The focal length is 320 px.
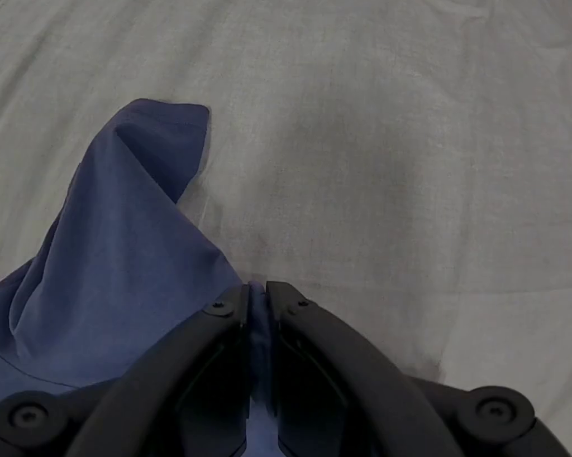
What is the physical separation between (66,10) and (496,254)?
0.427 metres

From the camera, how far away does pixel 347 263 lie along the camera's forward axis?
190 millimetres

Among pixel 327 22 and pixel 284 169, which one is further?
pixel 327 22

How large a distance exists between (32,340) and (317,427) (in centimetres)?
16.1

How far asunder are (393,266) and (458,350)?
7.6 centimetres

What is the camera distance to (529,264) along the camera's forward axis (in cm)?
20.1

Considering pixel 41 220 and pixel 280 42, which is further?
pixel 280 42

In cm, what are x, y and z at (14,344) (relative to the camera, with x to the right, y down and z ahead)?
(-15.7, 8.2, 13.9)

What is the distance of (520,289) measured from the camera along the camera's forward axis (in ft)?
0.644

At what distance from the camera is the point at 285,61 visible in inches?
8.46

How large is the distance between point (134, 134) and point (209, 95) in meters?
0.066

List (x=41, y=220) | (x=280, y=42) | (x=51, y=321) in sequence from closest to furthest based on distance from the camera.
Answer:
(x=51, y=321)
(x=41, y=220)
(x=280, y=42)

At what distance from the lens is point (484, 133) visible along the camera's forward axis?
0.221m

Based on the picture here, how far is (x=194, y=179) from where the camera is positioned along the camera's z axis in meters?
0.189

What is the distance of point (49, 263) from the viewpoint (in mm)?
142

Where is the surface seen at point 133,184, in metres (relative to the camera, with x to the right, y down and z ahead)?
(-0.077, -0.019, 0.147)

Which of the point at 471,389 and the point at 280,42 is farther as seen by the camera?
the point at 280,42

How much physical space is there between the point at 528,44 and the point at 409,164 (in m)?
0.259

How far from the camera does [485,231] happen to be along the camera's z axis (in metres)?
0.203

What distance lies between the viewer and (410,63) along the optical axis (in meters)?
0.228

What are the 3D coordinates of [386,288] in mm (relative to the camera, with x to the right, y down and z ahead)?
(61, 39, 189)

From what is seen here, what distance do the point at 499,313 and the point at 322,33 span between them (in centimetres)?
25.7

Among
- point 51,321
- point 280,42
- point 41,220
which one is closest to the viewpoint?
point 51,321
